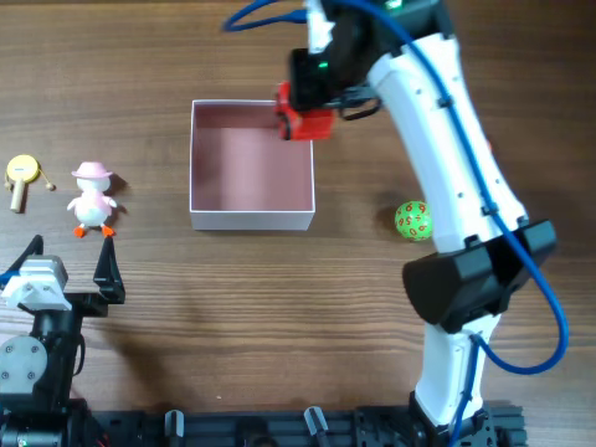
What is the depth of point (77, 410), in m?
0.664
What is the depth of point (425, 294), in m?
0.535
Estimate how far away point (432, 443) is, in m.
0.699
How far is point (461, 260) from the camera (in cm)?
45.3
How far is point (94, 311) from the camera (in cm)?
70.9
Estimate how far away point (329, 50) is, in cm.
61.6
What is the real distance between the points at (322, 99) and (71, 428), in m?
0.471
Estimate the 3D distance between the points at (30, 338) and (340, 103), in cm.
43.7
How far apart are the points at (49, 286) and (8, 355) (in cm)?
11.7
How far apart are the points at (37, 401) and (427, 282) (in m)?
0.410
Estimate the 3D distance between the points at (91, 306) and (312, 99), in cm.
36.0
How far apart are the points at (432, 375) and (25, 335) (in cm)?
45.1
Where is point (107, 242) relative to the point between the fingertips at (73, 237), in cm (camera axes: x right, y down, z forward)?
4.9, 0.6, -2.2
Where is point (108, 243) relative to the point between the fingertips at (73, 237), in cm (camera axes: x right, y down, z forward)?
5.1, 0.8, -2.0
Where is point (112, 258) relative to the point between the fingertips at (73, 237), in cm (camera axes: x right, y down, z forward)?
5.4, 2.7, -1.2
